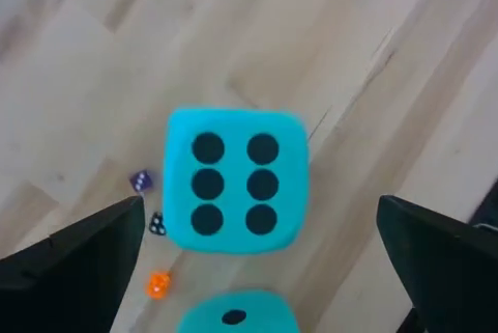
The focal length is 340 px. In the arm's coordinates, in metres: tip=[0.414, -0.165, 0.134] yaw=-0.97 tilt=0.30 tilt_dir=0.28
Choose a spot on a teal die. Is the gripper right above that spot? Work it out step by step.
Teal die: pixel (235, 165)
Where the gripper would land: (239, 176)
Offset right in the picture ≈ -0.002 m
Offset up in the picture ≈ 0.006 m
Picture right, in the arm's axes = (cos(yaw), sin(yaw)) = (cos(-0.97), sin(-0.97)) = (0.565, -0.825)
Picture up, in the arm's axes = (-sin(yaw), cos(yaw)) = (0.825, 0.565)
Move = offset right × picture right + offset up × picture up = -0.002 × (0.565, -0.825) + 0.006 × (0.825, 0.565) = (0.004, 0.005) m
Target = tip + move = (0.414, -0.165) + (0.004, 0.005) = (0.418, -0.160) m
Length of the move = √(0.004² + 0.005²) = 0.006 m
Lined up (within 0.02 m)? 0.006 < 0.02, so yes
